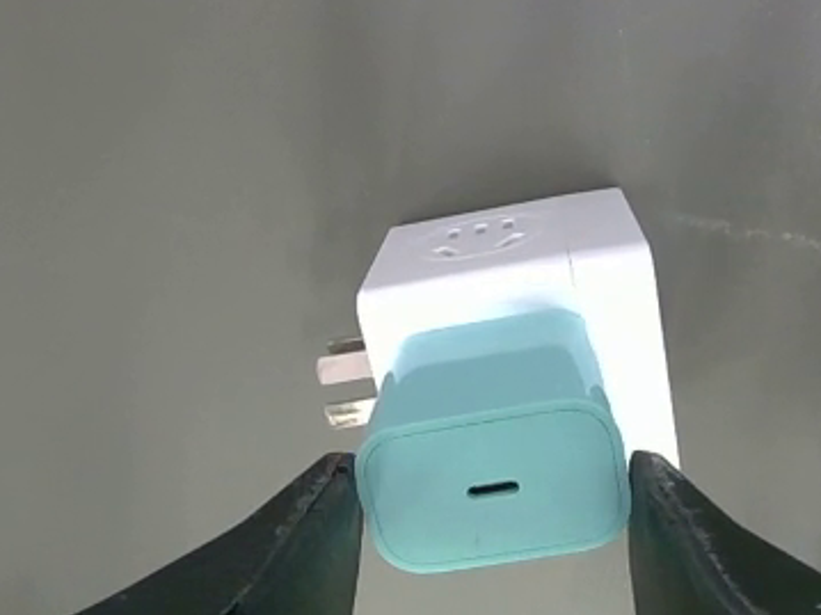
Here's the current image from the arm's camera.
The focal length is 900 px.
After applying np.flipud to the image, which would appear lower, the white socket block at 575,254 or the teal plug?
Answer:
The white socket block.
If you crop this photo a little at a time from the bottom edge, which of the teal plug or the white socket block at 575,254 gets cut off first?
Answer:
The teal plug.
